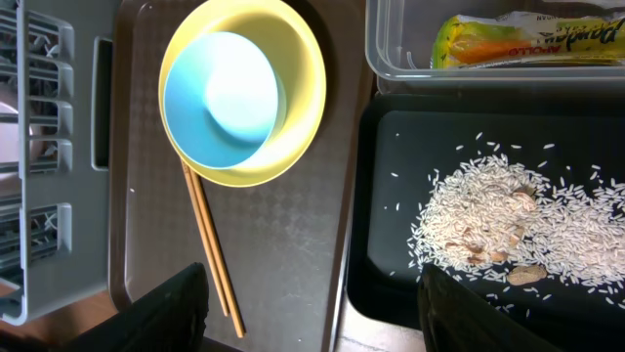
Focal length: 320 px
**Camera frame question: should the TCP go up or down to point at the round yellow plate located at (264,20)? Use a full sentence.**
Per the wrist feed, pointing the jaws at the round yellow plate needs a move up.

**Estimate the left/right move needed to align the gripper with the black tray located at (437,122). Use a full sentence.**
The lateral move that lines the hand up with the black tray is 10.7cm right.

**how far ahead along the gripper direction is the round yellow plate
Use a full sentence.**
Measured along the approach axis, the fingertips are short of the round yellow plate by 26.4cm.

**Would the gripper have to move left or right to meet the round yellow plate? Use a full sentence.**
To grasp the round yellow plate, the jaws have to slide left.

